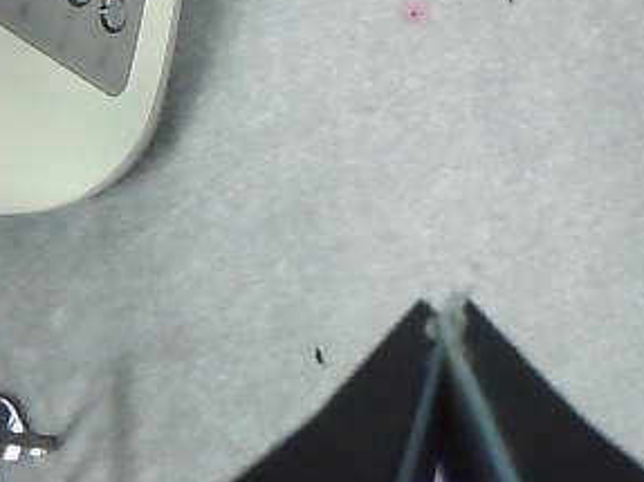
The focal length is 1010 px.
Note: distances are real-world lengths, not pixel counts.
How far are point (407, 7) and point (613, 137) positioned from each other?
94 millimetres

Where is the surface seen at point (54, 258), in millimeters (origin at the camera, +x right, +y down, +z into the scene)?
(-99, 6, 402)

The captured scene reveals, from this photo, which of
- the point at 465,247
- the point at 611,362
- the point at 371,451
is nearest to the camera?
the point at 371,451

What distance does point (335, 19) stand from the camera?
385 mm

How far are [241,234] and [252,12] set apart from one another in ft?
0.293

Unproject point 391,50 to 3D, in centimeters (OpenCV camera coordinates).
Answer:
(2.5, -7.1, 37.5)

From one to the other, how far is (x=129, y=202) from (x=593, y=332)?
0.180m

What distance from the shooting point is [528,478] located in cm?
8.7

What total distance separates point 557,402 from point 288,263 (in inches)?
10.65

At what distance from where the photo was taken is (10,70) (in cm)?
30.6

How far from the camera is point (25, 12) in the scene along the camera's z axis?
0.303 meters

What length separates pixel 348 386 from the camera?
0.106 m

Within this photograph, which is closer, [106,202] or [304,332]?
[304,332]

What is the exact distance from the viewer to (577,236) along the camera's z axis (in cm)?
33.7

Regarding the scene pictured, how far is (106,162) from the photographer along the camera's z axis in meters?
0.366

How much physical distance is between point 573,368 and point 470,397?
0.236 meters

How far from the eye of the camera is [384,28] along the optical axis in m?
0.377

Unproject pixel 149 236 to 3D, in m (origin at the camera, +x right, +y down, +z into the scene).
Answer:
(-0.063, -0.002, 0.391)

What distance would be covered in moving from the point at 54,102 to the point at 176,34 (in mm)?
70

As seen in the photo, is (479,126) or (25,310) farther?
(25,310)

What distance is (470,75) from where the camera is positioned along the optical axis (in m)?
0.362

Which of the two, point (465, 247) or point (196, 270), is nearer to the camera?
point (465, 247)

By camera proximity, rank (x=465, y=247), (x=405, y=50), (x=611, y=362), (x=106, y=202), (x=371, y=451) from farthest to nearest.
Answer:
(x=106, y=202), (x=405, y=50), (x=465, y=247), (x=611, y=362), (x=371, y=451)
